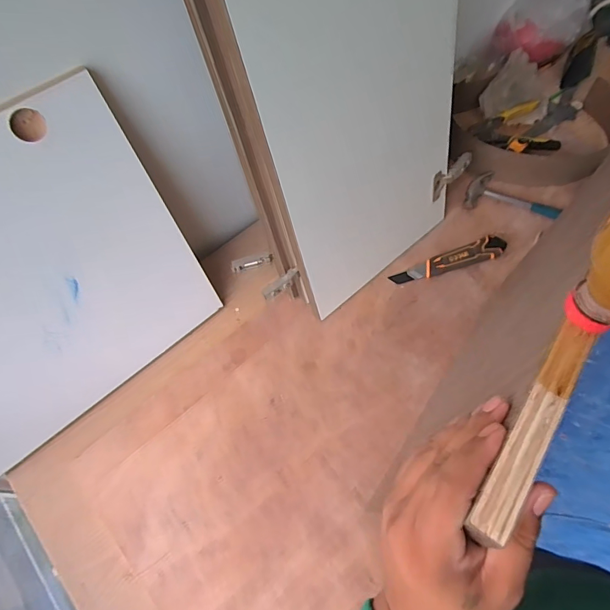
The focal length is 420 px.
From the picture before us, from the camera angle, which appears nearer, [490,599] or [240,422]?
[490,599]

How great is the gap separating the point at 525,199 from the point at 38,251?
895 mm

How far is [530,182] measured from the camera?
0.873 meters

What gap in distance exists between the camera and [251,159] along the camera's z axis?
559mm

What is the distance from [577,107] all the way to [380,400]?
861 mm

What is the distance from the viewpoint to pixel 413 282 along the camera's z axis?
31.45 inches

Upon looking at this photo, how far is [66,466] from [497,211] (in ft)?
2.974

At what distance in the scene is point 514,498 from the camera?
0.221 meters

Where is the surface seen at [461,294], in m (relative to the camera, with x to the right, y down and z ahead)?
(0.292, -0.019, 0.786)

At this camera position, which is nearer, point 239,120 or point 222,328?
point 239,120

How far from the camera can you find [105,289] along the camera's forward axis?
24.54 inches

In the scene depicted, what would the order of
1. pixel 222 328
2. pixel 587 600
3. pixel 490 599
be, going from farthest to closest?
pixel 222 328
pixel 587 600
pixel 490 599

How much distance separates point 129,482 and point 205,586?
7.39 inches

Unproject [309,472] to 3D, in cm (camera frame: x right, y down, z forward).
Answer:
(0.7, 26.1, 66.0)

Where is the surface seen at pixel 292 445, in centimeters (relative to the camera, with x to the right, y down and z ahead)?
(-2.0, 22.7, 68.2)

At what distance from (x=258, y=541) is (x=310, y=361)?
285 mm

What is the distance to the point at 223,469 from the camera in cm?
66.2

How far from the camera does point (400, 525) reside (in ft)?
0.803

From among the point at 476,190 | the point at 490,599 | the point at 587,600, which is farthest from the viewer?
the point at 476,190

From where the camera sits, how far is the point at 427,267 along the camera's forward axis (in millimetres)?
805

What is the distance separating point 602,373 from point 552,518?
18.55 inches

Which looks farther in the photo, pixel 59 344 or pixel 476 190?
pixel 476 190

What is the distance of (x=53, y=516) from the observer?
628mm
